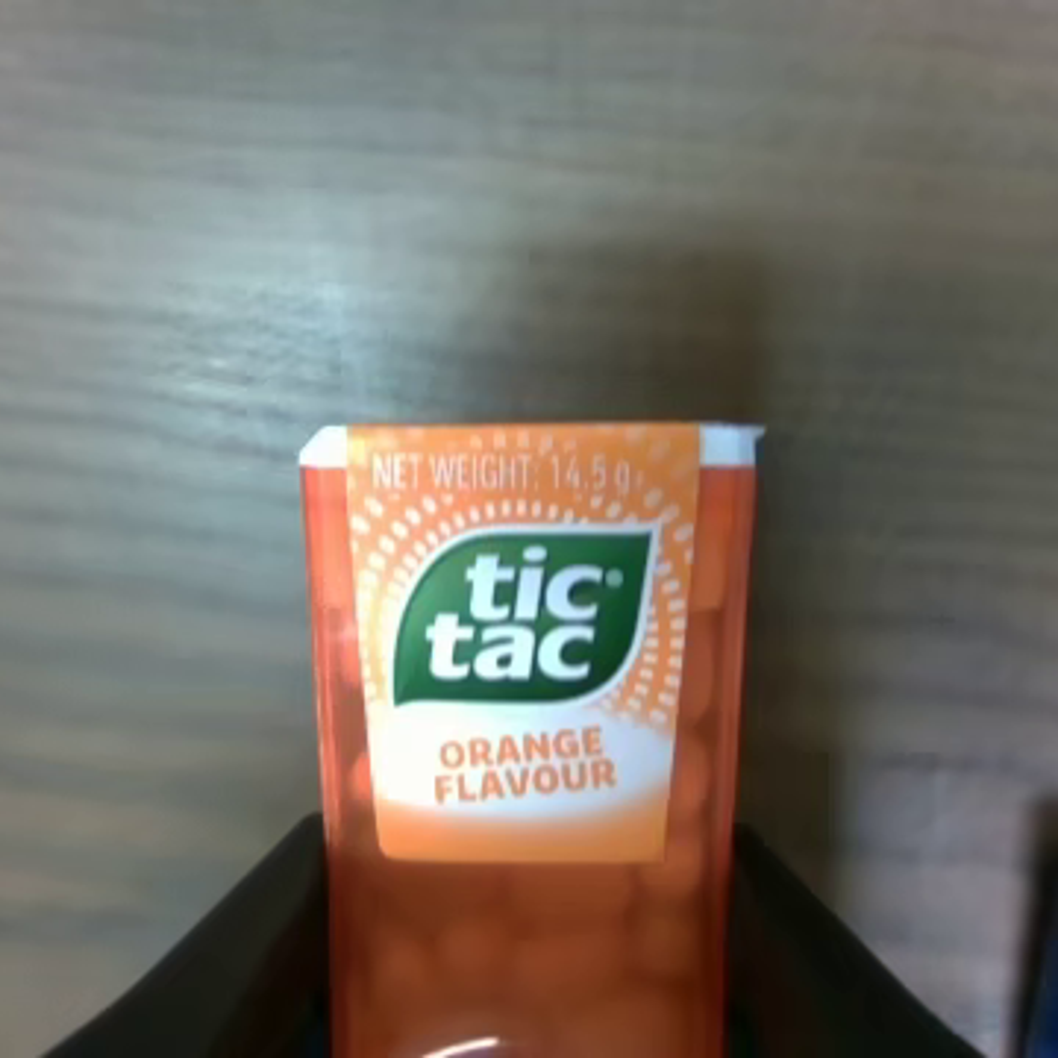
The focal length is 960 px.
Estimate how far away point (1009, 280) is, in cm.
10.5
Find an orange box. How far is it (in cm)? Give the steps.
Position in the image: (524, 548)
Edge pixels: (321, 740), (736, 740)
Size in pixels = 736 − 321 = 415 px
Actual size ≈ 3.4 cm
Depth = focal length × actual size ÷ size in pixels = 960 × 3.4 ÷ 415 = 7.9 cm
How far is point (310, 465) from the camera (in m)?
0.076
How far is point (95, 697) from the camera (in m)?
0.112
